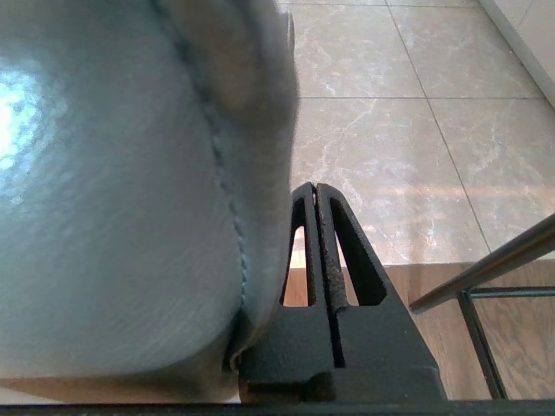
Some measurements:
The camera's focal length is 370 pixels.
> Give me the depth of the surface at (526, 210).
approx. 100 cm
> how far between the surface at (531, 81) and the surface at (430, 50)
approx. 37 cm
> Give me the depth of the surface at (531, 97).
approx. 126 cm
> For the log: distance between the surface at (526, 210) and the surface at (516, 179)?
approx. 11 cm
